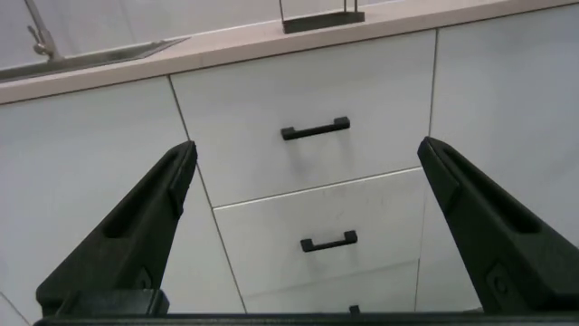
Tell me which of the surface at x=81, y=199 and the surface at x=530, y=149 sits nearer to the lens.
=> the surface at x=81, y=199
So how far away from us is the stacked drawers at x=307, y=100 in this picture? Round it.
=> 42 centimeters
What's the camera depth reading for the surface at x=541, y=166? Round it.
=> 55 centimeters
